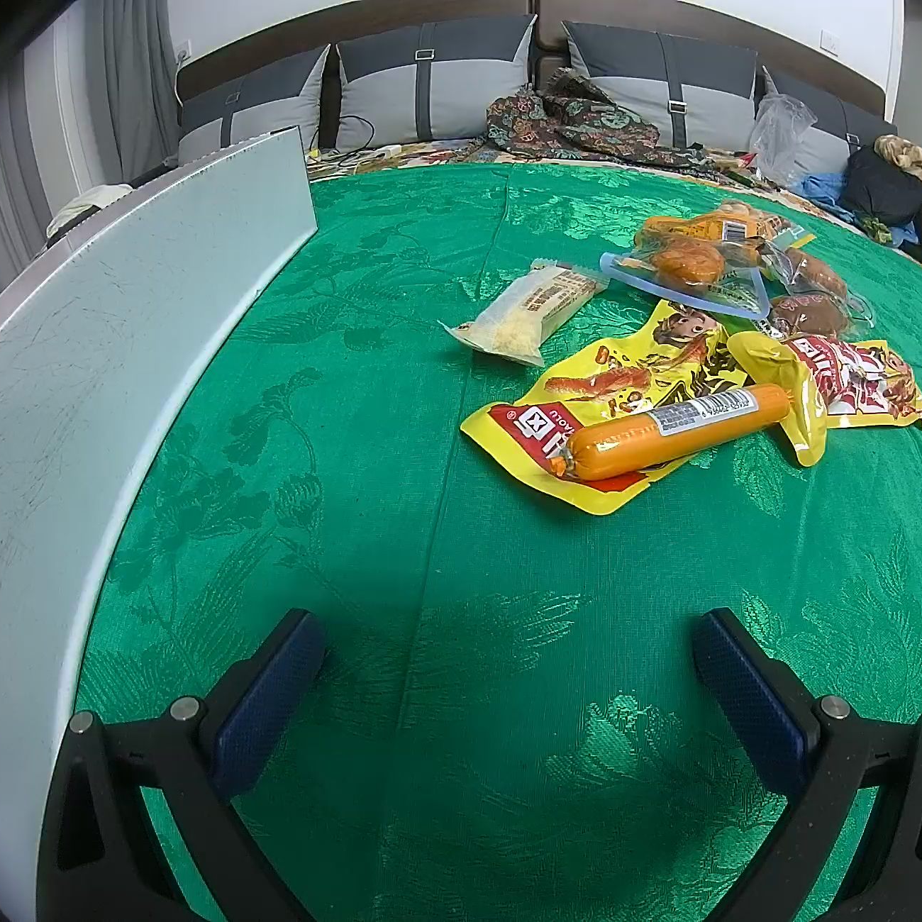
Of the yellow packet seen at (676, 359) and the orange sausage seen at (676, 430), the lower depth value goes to the orange sausage.
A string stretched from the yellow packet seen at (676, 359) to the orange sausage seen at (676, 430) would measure 56 mm.
